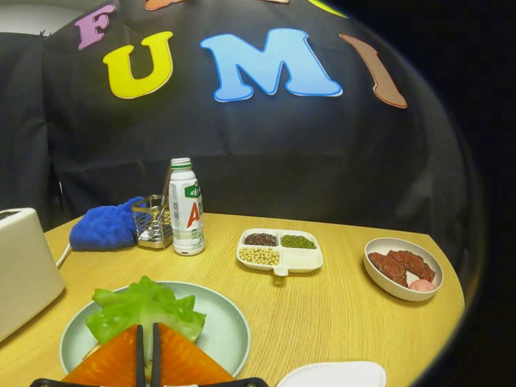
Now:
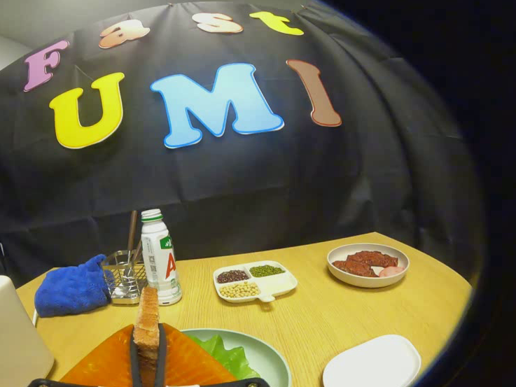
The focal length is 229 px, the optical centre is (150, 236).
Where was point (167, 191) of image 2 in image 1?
[214, 143]
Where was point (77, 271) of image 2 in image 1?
[114, 211]
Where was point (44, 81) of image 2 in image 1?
[96, 40]
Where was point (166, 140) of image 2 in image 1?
[216, 94]
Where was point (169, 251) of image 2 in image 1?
[193, 200]
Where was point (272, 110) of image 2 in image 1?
[329, 76]
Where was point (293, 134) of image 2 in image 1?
[352, 104]
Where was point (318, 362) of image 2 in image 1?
[292, 363]
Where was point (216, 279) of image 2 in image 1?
[243, 239]
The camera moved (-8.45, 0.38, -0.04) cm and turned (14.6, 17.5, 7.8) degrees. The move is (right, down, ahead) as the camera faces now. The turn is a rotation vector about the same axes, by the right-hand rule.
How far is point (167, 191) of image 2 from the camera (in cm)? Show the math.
Same point in image 1: (214, 143)
Lens distortion: too large to triangulate
Depth ~ 63.9 cm
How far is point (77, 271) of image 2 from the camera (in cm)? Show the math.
Same point in image 1: (114, 211)
Lens distortion: too large to triangulate
Depth ~ 50.4 cm
